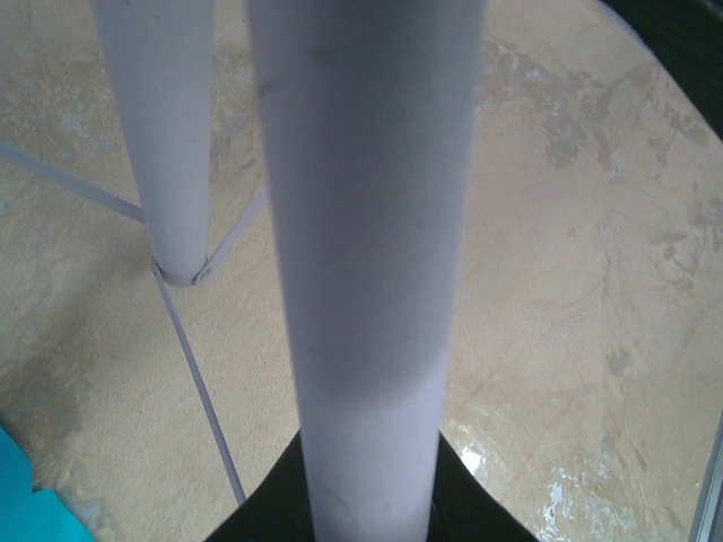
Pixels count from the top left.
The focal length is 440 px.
Report the depth value at pixel (664,188). Use inches. Just the number.
Answer: 14.8
Report the depth value at pixel (97,364). Use inches. Just the number.
Answer: 7.6
Please estimate how far pixel (664,188) lies from pixel (97,364). Use inches. Just the number.
Answer: 17.0
